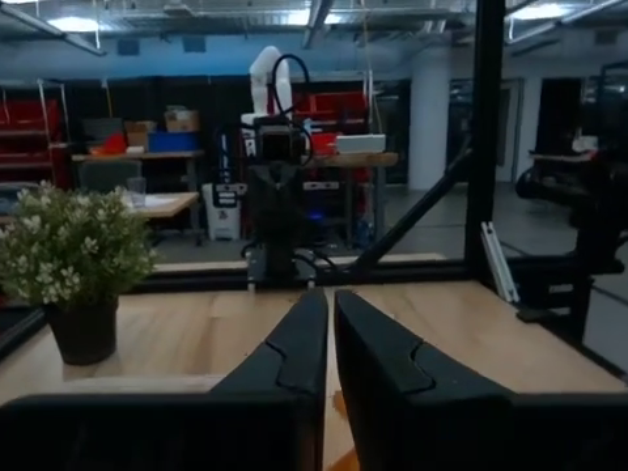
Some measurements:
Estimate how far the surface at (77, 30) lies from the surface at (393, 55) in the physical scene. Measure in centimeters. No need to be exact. 374 cm.
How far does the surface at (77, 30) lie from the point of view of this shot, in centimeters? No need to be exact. 475 cm.
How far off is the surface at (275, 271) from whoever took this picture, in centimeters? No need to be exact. 78 cm.
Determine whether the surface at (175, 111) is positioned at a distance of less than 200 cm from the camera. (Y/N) N.
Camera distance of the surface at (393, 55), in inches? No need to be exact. 206 in.
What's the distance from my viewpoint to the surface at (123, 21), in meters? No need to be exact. 4.81 m.
